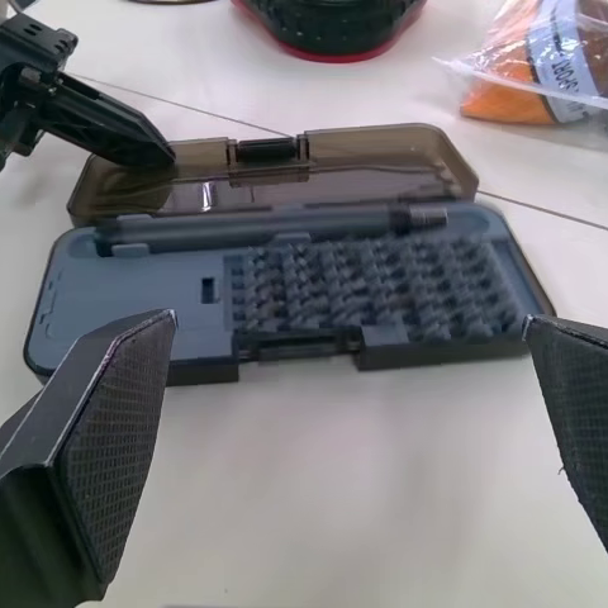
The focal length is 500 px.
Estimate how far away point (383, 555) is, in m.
0.148
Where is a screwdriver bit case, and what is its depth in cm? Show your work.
Pixel: (342, 241)
Edge pixels: (46, 274), (512, 238)
Apparent size = √((512 − 46)² + (274 − 238)²) = 467 px
Real size ≈ 21.2 cm
Depth = focal length × real size ÷ apparent size = 500 × 21.2 ÷ 467 = 22.7 cm
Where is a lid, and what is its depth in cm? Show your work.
Pixel: (409, 164)
Edge pixels: (77, 185), (464, 160)
Apparent size = √((464 − 77)² + (185 − 160)²) = 388 px
Real size ≈ 21.8 cm
Depth = focal length × real size ÷ apparent size = 500 × 21.8 ÷ 388 = 28.1 cm
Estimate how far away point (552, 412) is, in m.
0.092
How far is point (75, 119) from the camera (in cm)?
25.5
